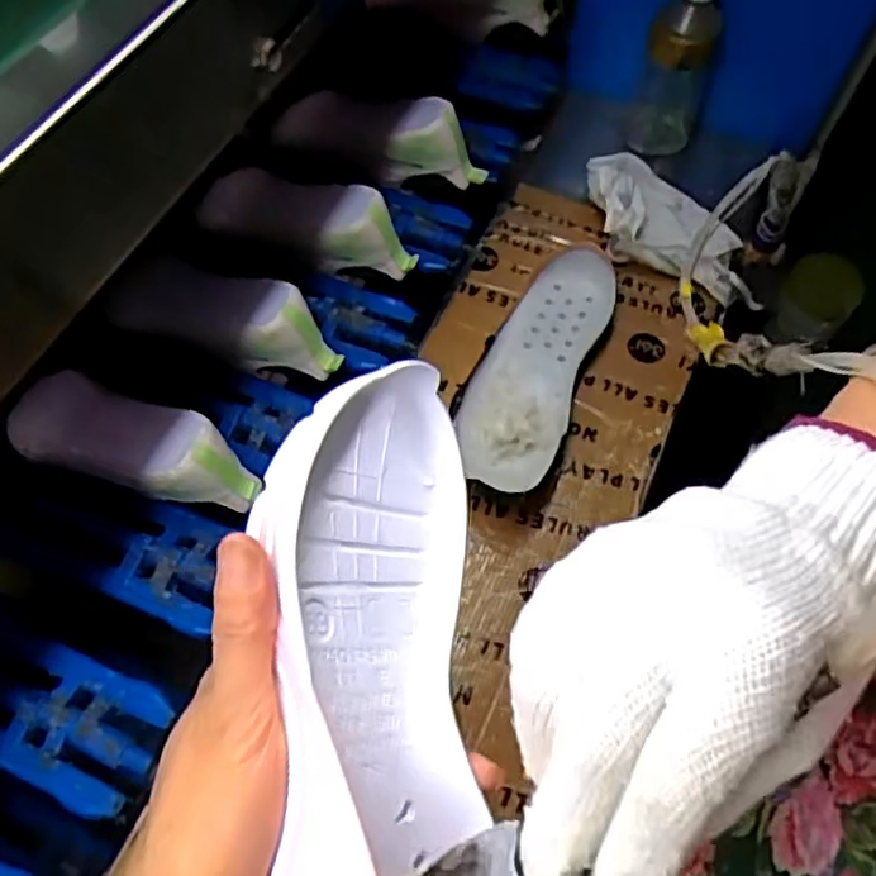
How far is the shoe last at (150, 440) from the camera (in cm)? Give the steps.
Edges: (11, 410), (261, 485)
Actual span ~ 21.0 cm
Apparent span = sqrt((261 - 11)**2 + (485 - 410)**2) = 261 px
Focal length ~ 780 px
Distance from the camera = focal length * actual span / apparent span = 780 * 21.0 / 261 = 62.8 cm
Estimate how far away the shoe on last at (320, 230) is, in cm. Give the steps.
Edges: (197, 220), (415, 256)
Actual span ~ 21.5 cm
Apparent span = sqrt((415 - 197)**2 + (256 - 220)**2) = 221 px
Distance from the camera = focal length * actual span / apparent span = 780 * 21.5 / 221 = 75.9 cm
